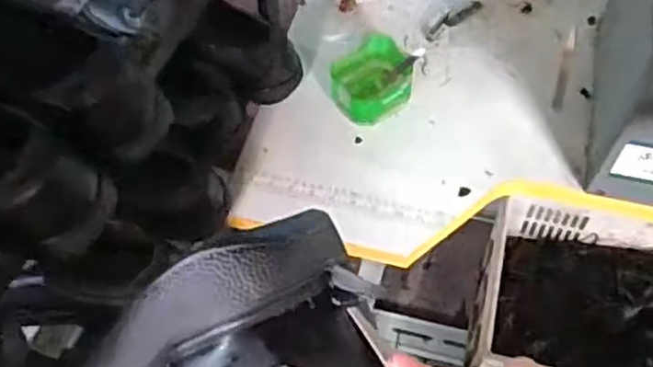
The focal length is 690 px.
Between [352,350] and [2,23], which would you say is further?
[2,23]

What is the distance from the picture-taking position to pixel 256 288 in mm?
255

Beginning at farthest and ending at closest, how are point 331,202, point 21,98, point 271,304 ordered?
point 331,202 > point 21,98 > point 271,304

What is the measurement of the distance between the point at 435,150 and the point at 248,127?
236 millimetres

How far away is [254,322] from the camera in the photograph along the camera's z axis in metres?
0.254

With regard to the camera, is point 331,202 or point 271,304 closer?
point 271,304

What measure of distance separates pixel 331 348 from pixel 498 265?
1019 mm

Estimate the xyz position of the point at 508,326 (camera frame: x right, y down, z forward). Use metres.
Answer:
(0.351, 0.273, 1.327)

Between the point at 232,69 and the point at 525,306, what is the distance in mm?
873

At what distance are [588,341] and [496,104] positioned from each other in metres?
0.672

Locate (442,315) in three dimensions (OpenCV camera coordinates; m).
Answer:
(0.271, 0.300, 1.599)

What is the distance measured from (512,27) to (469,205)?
0.930 ft

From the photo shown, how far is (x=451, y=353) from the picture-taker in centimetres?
151.2

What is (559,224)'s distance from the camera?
1.421 metres

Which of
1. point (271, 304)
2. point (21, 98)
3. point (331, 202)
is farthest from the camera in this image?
point (331, 202)

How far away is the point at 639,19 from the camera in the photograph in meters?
0.698

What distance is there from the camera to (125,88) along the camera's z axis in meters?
0.531

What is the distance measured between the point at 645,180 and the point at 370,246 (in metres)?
0.313

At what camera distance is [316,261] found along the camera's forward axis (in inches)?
10.75

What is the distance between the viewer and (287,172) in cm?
84.9

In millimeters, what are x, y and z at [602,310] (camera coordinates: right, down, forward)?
(543, 247, 1341)

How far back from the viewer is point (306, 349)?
262mm
